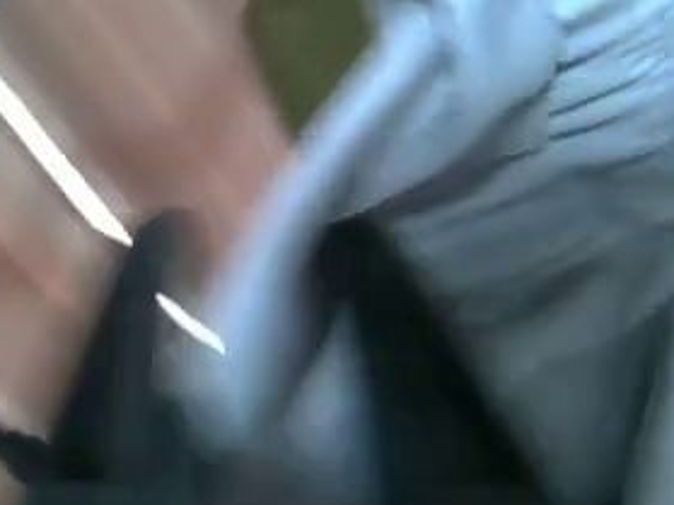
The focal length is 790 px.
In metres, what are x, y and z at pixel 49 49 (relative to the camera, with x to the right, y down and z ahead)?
(-0.272, -0.194, 0.719)

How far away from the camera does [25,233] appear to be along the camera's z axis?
79.9 centimetres

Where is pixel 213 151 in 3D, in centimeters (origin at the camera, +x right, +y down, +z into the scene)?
(-13.1, -10.7, 82.6)

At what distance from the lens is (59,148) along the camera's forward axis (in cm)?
76.8

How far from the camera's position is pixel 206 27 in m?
0.757

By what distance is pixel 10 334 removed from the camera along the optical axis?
0.842 meters

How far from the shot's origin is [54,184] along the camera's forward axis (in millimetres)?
786

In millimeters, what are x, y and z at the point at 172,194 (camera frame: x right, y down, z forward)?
(-180, -64, 845)

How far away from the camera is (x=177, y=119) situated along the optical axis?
2.612ft

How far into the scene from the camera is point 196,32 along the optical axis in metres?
0.757

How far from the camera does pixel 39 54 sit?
718 millimetres

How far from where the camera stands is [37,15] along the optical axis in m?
0.700
